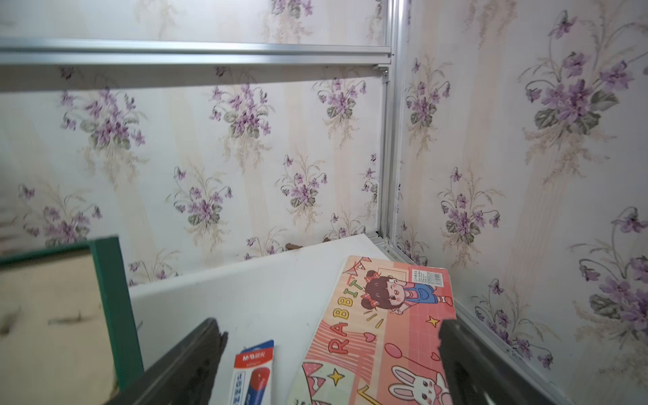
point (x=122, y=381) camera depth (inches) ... 6.8
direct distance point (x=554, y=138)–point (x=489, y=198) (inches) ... 4.3
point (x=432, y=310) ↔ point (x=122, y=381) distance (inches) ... 14.5
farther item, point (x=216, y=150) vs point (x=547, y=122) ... point (x=216, y=150)
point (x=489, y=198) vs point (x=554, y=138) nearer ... point (x=554, y=138)
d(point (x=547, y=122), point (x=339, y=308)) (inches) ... 14.5
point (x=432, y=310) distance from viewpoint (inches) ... 13.9
